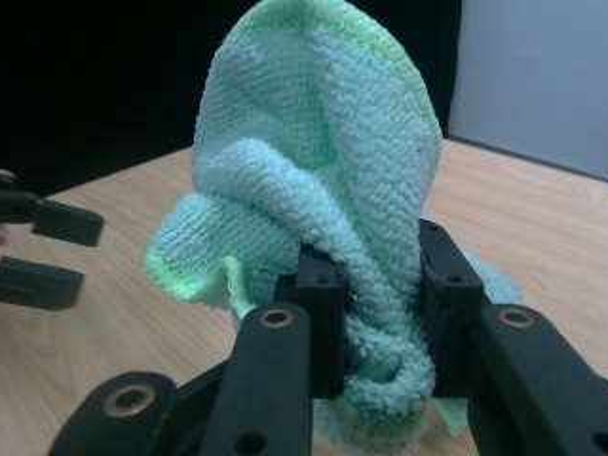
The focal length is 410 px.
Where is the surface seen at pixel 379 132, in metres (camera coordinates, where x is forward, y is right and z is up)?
(0.085, 0.016, 0.020)

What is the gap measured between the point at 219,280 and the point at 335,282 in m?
0.038

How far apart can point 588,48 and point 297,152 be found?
1.749 metres

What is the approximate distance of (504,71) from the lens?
161.0 centimetres

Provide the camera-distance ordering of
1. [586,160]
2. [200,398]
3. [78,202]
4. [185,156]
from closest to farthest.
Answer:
[200,398] < [78,202] < [185,156] < [586,160]

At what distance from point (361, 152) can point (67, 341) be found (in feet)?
0.987

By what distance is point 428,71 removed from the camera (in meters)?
1.671

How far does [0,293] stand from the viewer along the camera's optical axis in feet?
0.720

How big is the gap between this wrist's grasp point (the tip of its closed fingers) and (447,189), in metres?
0.363

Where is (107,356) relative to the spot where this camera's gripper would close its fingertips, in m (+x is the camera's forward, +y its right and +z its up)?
(0.178, -0.150, -0.079)

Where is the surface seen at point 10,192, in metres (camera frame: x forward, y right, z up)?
(0.277, -0.187, 0.023)

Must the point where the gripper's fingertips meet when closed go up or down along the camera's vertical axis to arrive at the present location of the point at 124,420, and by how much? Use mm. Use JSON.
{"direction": "down", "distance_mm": 17}

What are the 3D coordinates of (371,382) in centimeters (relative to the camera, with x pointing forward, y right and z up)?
(8.2, 1.4, -3.1)

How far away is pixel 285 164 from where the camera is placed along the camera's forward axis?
0.094m

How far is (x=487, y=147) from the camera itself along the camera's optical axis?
1.786m

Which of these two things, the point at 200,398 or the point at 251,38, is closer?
the point at 200,398

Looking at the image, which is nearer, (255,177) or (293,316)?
(293,316)

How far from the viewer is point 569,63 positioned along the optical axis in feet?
4.720

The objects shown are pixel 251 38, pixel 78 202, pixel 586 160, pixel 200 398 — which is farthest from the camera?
pixel 586 160

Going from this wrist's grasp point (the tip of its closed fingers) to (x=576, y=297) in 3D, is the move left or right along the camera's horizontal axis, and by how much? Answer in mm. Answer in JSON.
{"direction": "right", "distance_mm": 186}

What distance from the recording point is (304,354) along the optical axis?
0.063m

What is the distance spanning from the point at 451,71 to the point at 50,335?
5.870 feet

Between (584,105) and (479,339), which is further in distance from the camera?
(584,105)

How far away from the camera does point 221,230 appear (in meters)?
0.107

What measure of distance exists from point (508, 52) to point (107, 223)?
5.470 ft

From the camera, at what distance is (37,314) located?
332mm

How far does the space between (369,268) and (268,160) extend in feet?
0.108
